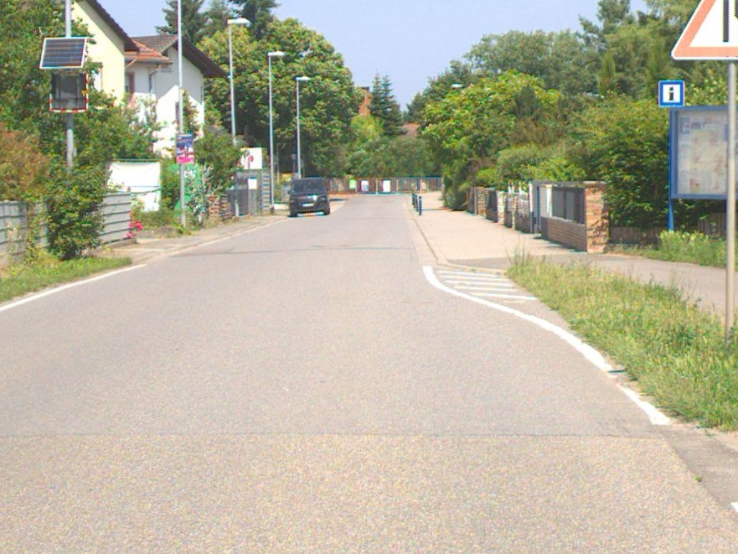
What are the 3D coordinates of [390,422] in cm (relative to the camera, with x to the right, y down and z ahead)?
(13, 86, 1711)

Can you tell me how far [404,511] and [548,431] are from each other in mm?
3851

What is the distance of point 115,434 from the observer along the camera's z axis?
646 inches

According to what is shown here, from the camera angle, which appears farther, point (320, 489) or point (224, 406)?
point (224, 406)

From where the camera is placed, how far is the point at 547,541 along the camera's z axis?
11.9m

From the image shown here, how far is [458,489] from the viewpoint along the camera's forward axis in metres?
13.7

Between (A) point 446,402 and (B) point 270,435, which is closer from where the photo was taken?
(B) point 270,435

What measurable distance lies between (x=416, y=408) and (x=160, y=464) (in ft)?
11.7

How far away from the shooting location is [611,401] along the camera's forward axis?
738 inches

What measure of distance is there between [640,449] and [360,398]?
362cm

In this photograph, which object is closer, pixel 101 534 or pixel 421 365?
pixel 101 534

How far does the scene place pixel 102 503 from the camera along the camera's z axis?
13.1 meters

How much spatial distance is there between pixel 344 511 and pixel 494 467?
2141mm

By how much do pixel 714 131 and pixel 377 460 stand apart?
3272 centimetres

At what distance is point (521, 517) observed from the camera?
1265 centimetres

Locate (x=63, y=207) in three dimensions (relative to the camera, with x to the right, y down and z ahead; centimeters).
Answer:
(-522, -119, 4911)

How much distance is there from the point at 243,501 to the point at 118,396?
20.4 feet

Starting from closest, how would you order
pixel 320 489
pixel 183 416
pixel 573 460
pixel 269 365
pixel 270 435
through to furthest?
pixel 320 489 < pixel 573 460 < pixel 270 435 < pixel 183 416 < pixel 269 365

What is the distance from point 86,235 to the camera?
169 ft

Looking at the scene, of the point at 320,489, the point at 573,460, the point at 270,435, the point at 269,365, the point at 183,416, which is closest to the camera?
the point at 320,489

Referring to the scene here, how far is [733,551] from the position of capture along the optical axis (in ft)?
37.7

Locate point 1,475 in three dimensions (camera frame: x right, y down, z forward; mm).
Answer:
(-1844, 986, 14434)

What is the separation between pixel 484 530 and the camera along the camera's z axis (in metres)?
12.2
